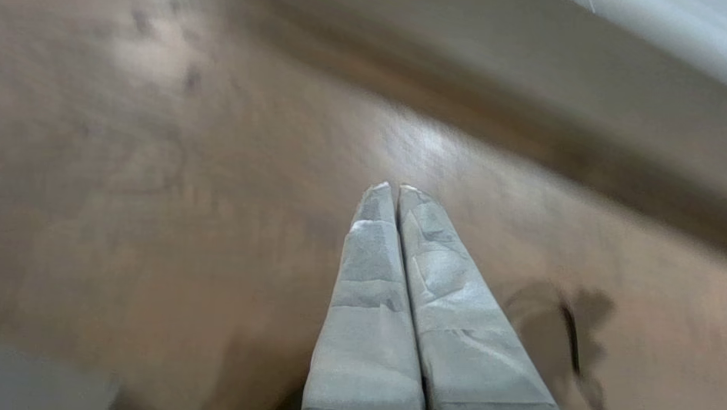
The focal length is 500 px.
viewer distance to pixel 171,243:
822 mm
depth at pixel 144,307:
838 mm
camera-to-pixel 448,103 distance:
827 mm
pixel 123,11 distance from lens:
750 mm
camera-to-pixel 279,396 distance:
895 mm
